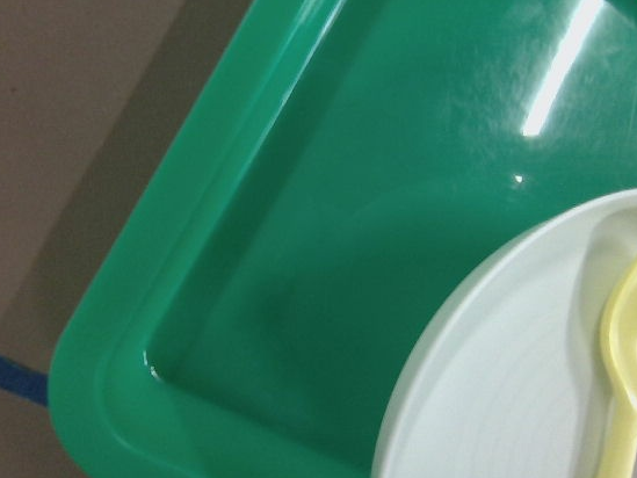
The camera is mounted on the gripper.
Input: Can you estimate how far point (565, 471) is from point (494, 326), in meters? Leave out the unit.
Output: 0.061
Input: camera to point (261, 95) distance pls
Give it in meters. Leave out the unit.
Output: 0.179
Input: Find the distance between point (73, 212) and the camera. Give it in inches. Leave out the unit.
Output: 6.8
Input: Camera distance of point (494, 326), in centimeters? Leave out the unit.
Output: 16.2
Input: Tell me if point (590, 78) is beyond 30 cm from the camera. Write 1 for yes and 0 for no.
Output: 0
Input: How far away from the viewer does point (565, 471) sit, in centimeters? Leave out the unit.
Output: 17.8
